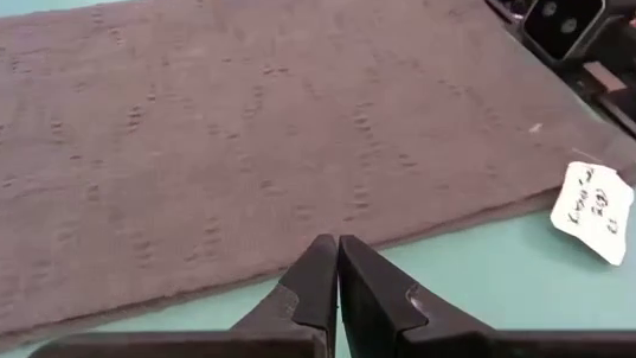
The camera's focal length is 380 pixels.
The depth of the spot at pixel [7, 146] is 19.8 cm.
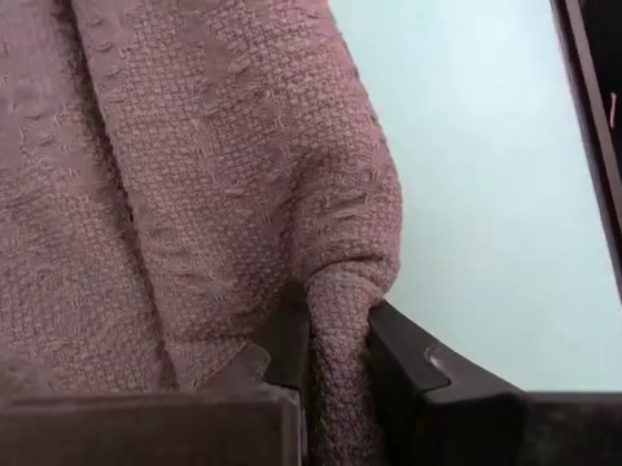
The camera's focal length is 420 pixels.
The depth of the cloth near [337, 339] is 8.1 cm.
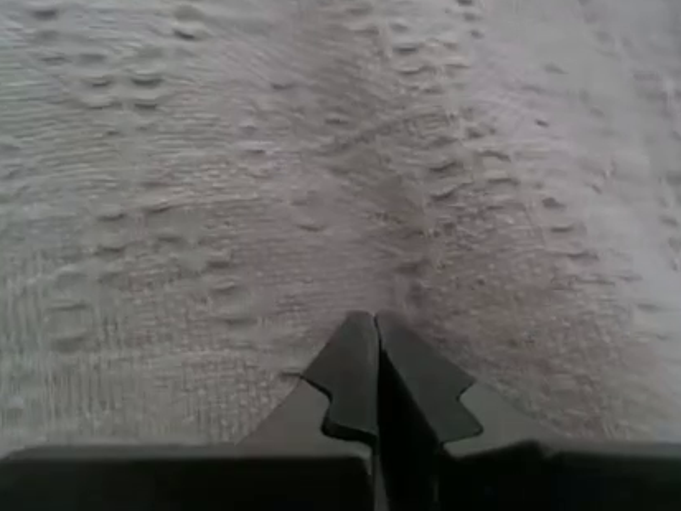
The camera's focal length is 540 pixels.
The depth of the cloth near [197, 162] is 12.6 cm.
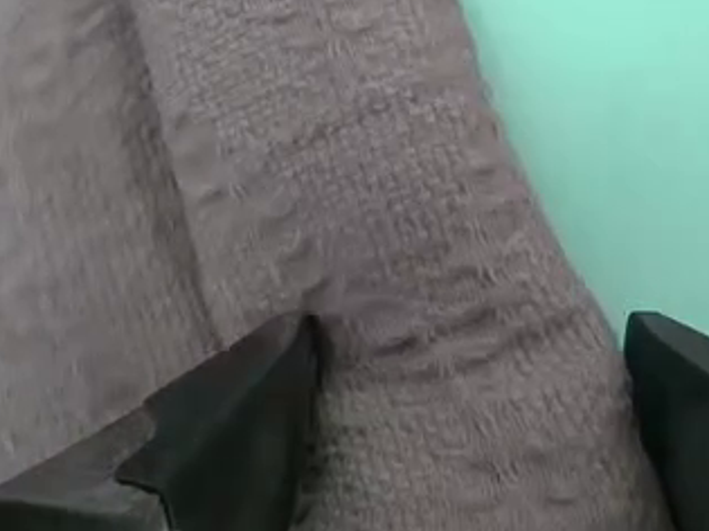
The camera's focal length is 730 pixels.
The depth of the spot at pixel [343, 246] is 10.6 cm.
